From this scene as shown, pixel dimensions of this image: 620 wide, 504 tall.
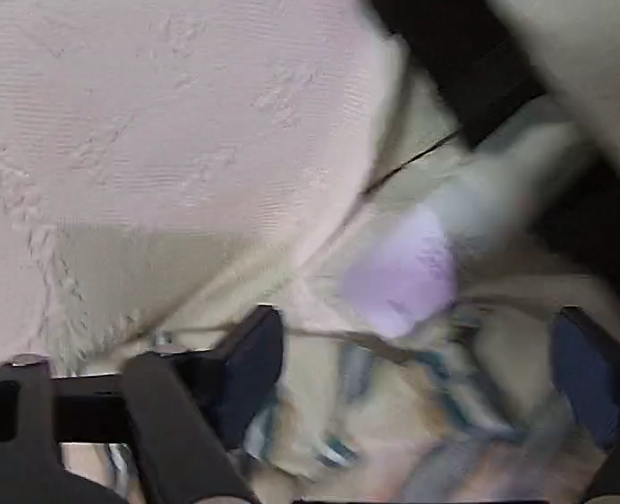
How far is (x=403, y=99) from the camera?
0.23 m

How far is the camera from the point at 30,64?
0.761 feet

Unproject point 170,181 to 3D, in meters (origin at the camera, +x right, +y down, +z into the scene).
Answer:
(-0.055, -0.027, 0.257)

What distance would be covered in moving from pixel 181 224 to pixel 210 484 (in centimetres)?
20.4

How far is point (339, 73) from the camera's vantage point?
0.23 m

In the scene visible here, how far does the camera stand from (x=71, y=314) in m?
0.29

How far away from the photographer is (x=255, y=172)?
253 millimetres

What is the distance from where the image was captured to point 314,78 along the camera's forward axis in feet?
0.78

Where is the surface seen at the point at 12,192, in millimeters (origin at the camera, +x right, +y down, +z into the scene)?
(-124, -21, 259)

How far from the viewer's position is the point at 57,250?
272 mm

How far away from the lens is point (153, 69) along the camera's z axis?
238 mm

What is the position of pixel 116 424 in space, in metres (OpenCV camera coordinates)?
(-0.027, 0.024, 0.089)

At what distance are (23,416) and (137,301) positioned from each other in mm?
206

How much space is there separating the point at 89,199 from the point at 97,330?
64mm

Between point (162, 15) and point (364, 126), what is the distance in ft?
0.28

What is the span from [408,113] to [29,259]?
6.75 inches

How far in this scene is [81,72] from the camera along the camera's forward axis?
23.5cm
